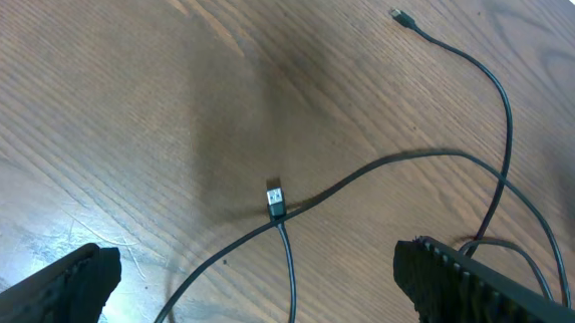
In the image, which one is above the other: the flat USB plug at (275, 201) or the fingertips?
The flat USB plug at (275, 201).
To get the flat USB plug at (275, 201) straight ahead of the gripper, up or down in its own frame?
down
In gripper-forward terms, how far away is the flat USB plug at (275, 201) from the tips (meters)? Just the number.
0.164
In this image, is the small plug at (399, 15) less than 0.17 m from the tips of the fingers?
No.
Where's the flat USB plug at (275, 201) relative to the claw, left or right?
right
